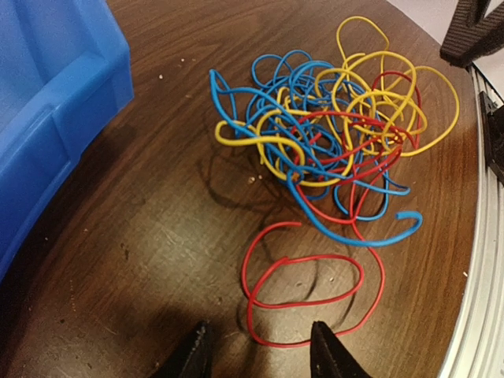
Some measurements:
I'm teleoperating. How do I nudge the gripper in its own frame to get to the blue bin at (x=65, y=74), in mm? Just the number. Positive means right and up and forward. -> [-72, 98, 21]
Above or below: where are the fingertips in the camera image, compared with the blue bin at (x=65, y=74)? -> below
